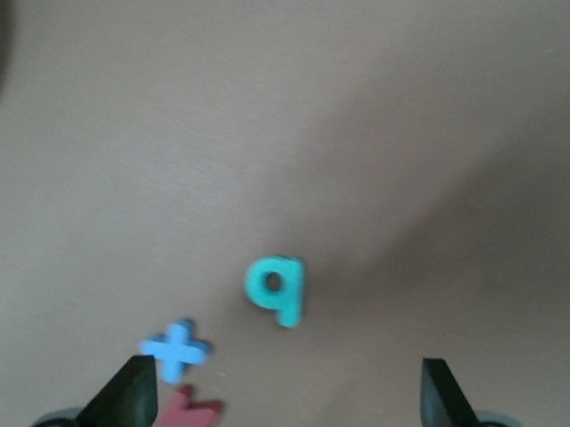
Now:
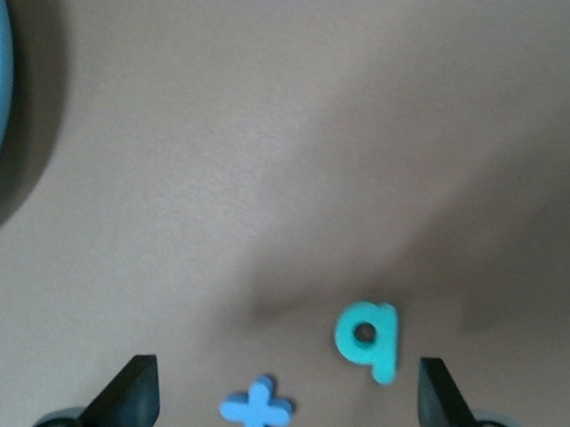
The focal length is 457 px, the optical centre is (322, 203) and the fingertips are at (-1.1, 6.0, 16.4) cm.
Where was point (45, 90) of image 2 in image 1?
out of view
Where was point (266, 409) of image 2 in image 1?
[184, 349]
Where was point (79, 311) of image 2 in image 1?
[13, 255]
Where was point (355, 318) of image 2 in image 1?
[265, 269]
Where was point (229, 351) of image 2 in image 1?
[152, 296]
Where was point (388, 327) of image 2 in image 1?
[294, 278]
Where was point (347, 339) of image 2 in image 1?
[257, 286]
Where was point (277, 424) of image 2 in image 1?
[194, 362]
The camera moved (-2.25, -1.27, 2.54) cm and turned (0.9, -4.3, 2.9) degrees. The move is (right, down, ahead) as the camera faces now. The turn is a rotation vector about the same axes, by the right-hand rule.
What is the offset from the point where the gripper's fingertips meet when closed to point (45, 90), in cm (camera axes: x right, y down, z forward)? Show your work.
Same point in image 1: out of view, so can't triangulate
Depth by eye ≈ 19.5 cm
Right of the camera ≈ -12.0 cm
Down from the camera ≈ -4.9 cm
From the fingertips = (right, down, depth) - fingertips = (-12.0, -4.9, 19.5) - (-1.1, 6.0, 16.4) = (-10.9, -10.9, 3.1) cm
Is that point where the fingertips would close? no
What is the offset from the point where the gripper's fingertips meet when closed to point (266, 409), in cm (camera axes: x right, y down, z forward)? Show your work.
Same point in image 1: (184, 349)
Lens distortion: small
Corrected for the turn = (184, 349) rotated by (-0.9, 4.3, -2.9) degrees = (228, 360)
Disparity in y = 360 - 409 = -49 px
Pixels from centre = 360 - 203 = 157 px
Depth = (focal length · move down - pixels from centre · move ahead) / disparity = (457 · (-1.27) - 157 · 2.54) / (-49) = (-580.39 - 398.78) / (-49) = -979.17 / (-49) = 20.0 cm
Right of the camera = (x - centre x) · depth / focal length = (266 - 322) · 20.0 / 457 = -2.5 cm
Down from the camera = (y - centre y) · depth / focal length = (409 - 203) · 20.0 / 457 = 9.0 cm
From the fingertips = (right, down, depth) - fingertips = (-2.5, 9.0, 20.0) - (-1.1, 6.0, 16.4) = (-1.4, 3.0, 3.6) cm
Is that point where the fingertips would close? no
